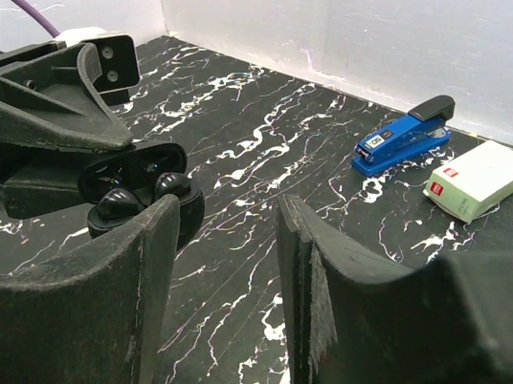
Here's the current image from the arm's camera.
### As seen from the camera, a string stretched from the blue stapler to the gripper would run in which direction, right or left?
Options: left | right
left

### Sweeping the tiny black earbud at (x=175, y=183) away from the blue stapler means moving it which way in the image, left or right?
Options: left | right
left

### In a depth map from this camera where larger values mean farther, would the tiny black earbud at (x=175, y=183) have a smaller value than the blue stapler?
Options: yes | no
yes

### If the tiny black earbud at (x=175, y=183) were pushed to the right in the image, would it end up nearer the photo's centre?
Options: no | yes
yes

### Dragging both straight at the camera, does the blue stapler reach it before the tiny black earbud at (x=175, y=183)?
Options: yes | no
no

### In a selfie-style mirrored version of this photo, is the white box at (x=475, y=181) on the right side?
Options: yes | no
no

